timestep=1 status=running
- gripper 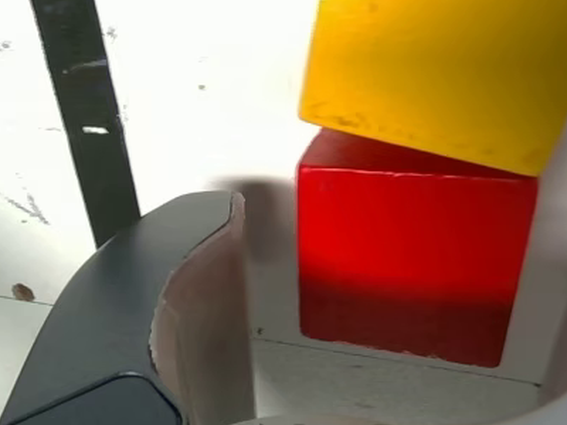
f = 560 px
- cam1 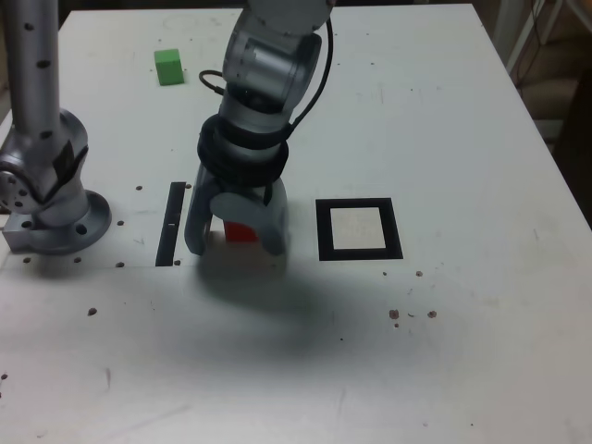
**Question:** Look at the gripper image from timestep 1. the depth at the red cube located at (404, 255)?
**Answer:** 103 mm

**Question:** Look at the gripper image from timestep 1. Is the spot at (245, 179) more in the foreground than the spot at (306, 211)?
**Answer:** no

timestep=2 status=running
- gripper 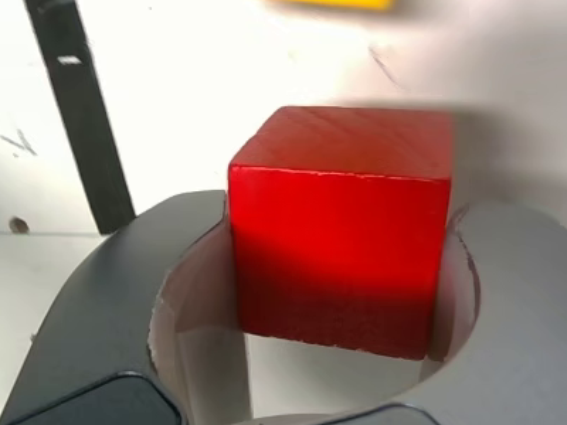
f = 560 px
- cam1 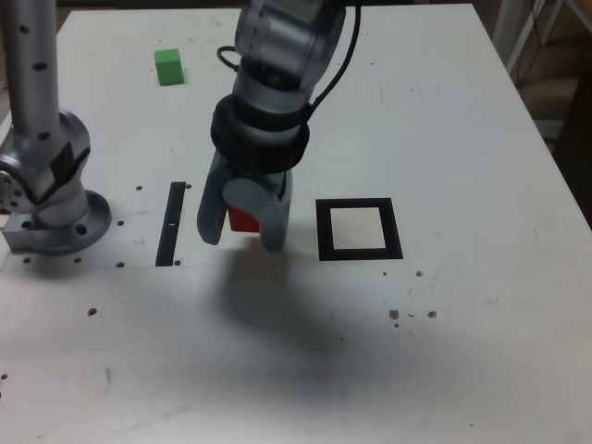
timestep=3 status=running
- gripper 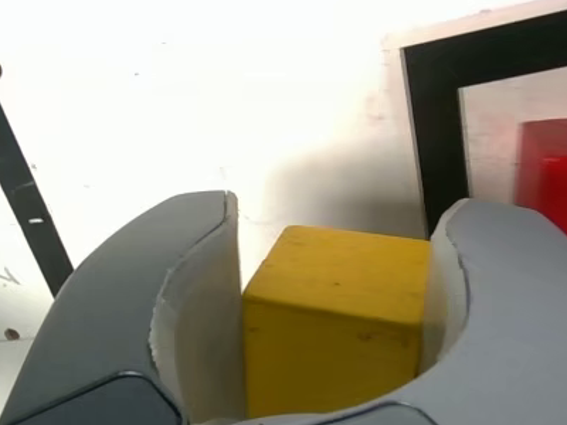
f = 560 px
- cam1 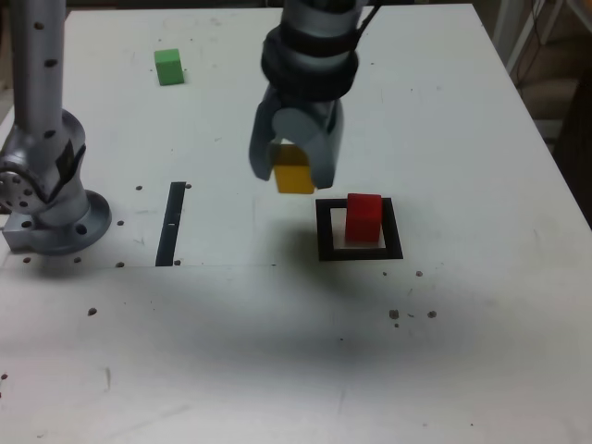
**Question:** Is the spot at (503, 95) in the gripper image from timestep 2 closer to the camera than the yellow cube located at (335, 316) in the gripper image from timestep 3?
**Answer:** no

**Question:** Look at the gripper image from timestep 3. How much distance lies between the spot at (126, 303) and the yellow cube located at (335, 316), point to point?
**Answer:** 51 mm

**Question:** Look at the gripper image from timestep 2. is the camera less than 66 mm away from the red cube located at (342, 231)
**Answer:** no

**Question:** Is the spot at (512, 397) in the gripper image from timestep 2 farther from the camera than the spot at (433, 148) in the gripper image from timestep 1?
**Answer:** no

